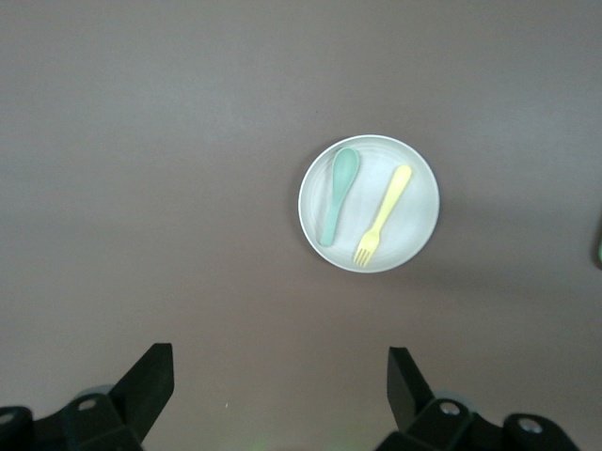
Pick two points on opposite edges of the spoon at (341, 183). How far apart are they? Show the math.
Real span ≈ 14.6 cm
Opposite edges: (329, 245), (349, 148)
Span in the image = √((349 - 329)² + (245 - 148)²) = 99 px
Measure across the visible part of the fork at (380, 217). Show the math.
Real span ≈ 16.3 cm
Opposite edges: (358, 264), (407, 165)
Span in the image = √((407 - 358)² + (264 - 165)²) = 110 px
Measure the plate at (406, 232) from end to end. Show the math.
Real span ≈ 20.5 cm
Opposite edges: (298, 203), (438, 203)
Span in the image = 438 - 298 = 140 px
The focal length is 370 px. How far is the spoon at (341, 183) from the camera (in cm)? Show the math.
Depth = focal length × real span / span in the image = 370 × 14.6 / 99 = 54.6 cm
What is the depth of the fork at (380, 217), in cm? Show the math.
Depth = focal length × real span / span in the image = 370 × 16.3 / 110 = 54.8 cm
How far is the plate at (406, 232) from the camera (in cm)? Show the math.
Depth = focal length × real span / span in the image = 370 × 20.5 / 140 = 54.2 cm
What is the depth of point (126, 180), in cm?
56.0
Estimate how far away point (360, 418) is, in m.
0.62
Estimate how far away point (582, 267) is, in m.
0.55
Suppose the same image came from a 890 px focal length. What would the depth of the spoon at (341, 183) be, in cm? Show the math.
Depth = focal length × real span / span in the image = 890 × 14.6 / 99 = 131.3 cm
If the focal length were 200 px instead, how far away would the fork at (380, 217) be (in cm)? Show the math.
Depth = focal length × real span / span in the image = 200 × 16.3 / 110 = 29.6 cm
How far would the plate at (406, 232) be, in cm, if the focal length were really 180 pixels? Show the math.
Depth = focal length × real span / span in the image = 180 × 20.5 / 140 = 26.4 cm
